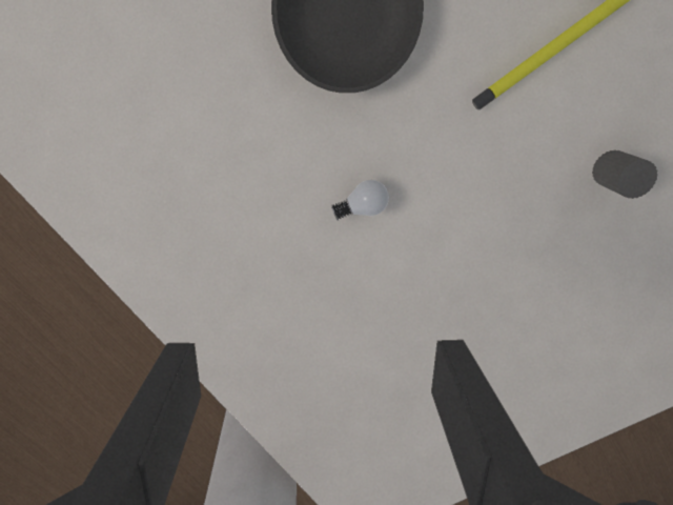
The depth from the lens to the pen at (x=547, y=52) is 27.8 cm.
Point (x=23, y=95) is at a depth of 28.2 cm.
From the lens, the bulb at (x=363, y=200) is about 29.6 cm away.
